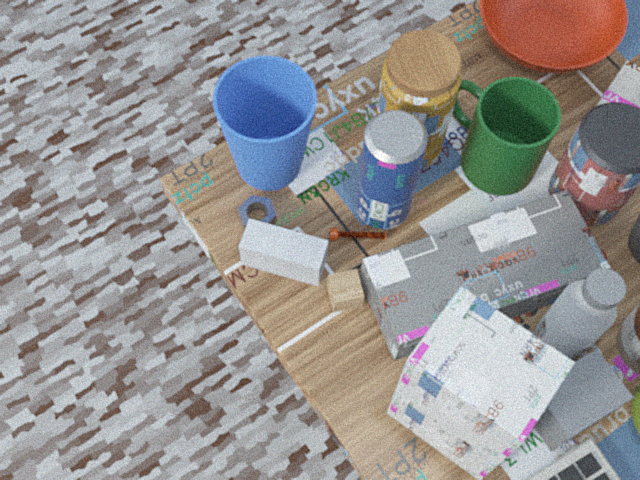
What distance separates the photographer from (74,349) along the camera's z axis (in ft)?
4.995

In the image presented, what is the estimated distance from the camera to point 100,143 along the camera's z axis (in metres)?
1.702

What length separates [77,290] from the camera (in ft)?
5.150

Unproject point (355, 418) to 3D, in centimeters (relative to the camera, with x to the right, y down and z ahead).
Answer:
(3.1, 15.6, 74.6)

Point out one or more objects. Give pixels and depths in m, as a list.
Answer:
- can (601, 162): 0.734 m
- bolt (355, 234): 0.811 m

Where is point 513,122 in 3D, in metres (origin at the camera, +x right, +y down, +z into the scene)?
(0.193, -0.117, 0.850)

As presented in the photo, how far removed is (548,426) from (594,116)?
27.2cm

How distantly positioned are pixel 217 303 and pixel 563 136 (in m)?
0.849

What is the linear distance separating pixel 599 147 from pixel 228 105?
333 mm

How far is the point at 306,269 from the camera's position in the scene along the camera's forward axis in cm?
76.9

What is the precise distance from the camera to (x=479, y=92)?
0.796 metres

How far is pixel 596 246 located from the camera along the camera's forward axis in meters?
0.765

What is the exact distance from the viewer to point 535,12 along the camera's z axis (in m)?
0.933

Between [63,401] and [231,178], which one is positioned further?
[63,401]

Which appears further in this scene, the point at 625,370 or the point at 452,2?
the point at 452,2

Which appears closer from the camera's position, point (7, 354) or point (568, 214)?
point (568, 214)

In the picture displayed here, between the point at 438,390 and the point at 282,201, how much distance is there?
0.293 meters

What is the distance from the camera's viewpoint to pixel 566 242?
766 millimetres
